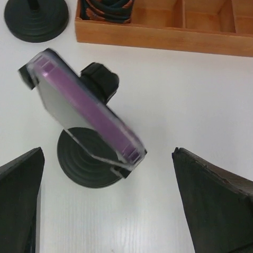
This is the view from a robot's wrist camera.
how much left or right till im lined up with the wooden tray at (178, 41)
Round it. right 5 inches
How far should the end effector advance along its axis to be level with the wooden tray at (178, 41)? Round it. 11 inches
